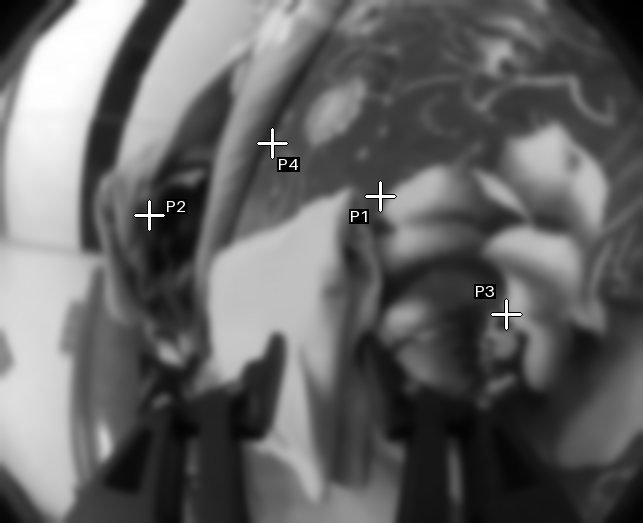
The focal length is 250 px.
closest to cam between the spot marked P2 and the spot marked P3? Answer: The spot marked P3.
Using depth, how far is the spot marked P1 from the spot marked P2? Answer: Just about 36.2 centimeters.
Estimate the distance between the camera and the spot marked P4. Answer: 27.1 centimeters, roughly.
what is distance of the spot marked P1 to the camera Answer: Maybe 12.8 centimeters.
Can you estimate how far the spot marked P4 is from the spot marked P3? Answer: About 29.6 centimeters, straight-line.
